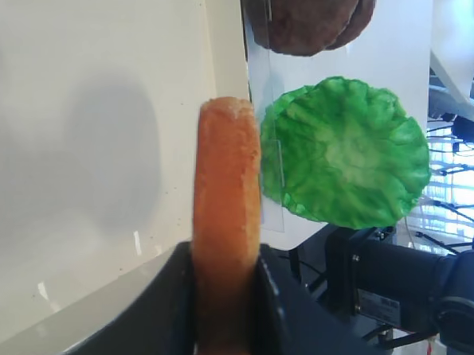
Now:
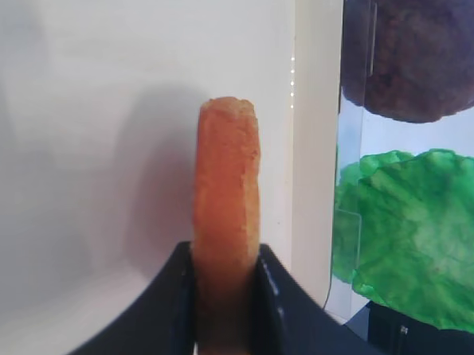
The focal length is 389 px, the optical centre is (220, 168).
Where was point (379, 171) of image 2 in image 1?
[293, 104]
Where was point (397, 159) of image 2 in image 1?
[306, 91]
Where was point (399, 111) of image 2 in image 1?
[293, 46]
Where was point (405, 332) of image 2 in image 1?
[356, 261]
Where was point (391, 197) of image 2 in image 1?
[305, 124]
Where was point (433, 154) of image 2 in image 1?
[329, 81]
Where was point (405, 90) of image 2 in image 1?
[295, 29]
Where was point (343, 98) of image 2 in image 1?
[251, 40]
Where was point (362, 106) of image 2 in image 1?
[268, 48]
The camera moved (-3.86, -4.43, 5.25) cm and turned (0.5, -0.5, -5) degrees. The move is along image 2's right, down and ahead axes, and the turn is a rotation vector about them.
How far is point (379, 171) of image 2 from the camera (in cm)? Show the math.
Same point in image 1: (293, 104)
Lens distortion: small
With the camera's turn undone = (293, 104) rotated by (-0.5, 0.5, 5) degrees = (302, 114)
Disparity in x = 302 - 379 = -77 px
Pixels from centre = 302 - 220 = 82 px
Depth = (focal length × move right - pixels from centre × move ahead) / disparity = (389 × (-3.86) - 82 × 5.25) / (-77) = (-1501.54 - 430.5) / (-77) = -1932.04 / (-77) = 25.1 cm
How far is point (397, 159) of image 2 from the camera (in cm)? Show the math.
Same point in image 1: (306, 91)
Lens distortion: small
With the camera's turn undone = (306, 91) rotated by (-0.5, 0.5, 5) degrees = (316, 102)
Disparity in x = 316 - 397 = -81 px
Pixels from centre = 316 - 220 = 96 px
Depth = (focal length × move right - pixels from centre × move ahead) / disparity = (389 × (-3.86) - 96 × 5.25) / (-81) = (-1501.54 - 504) / (-81) = -2005.54 / (-81) = 24.8 cm
